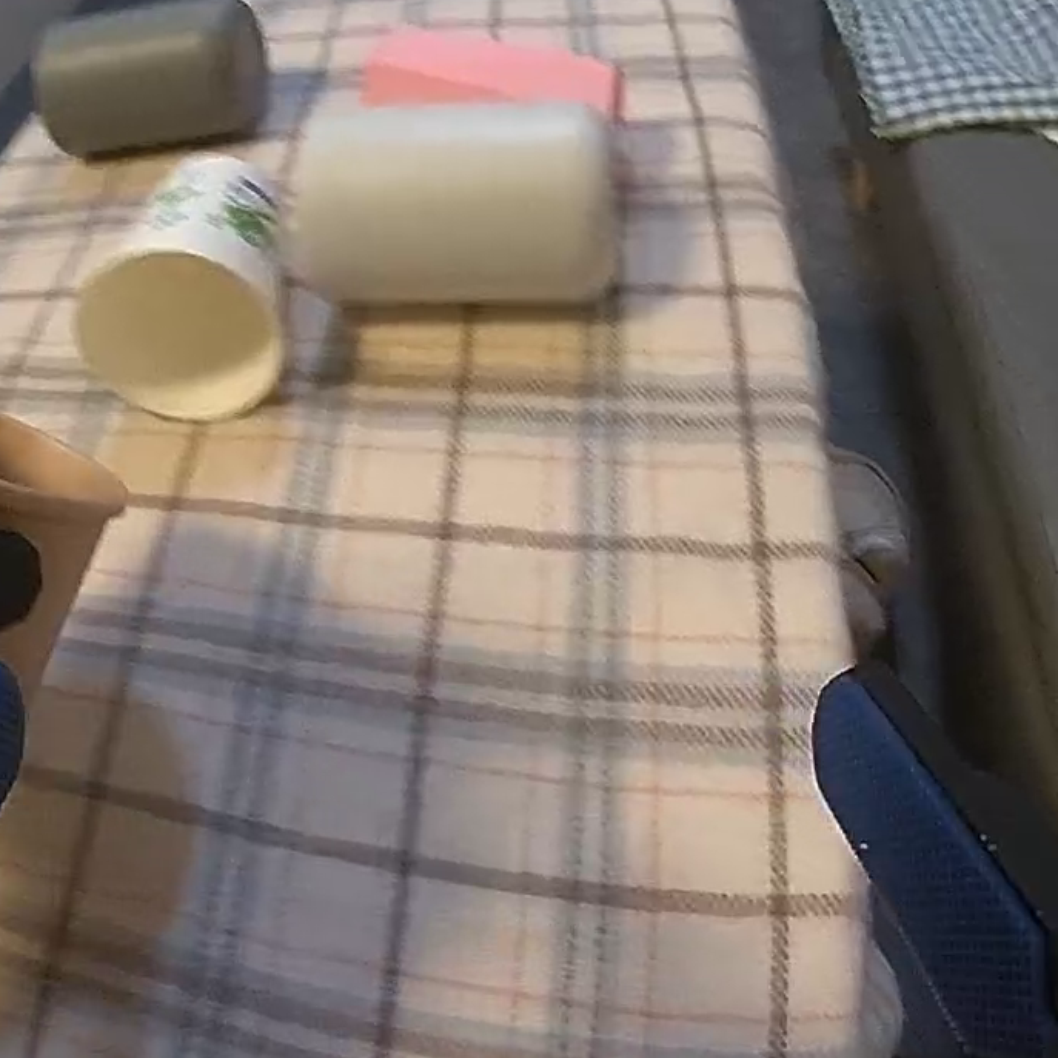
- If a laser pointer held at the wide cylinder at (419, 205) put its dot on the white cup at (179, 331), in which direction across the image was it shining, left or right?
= left
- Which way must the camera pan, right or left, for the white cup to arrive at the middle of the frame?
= left
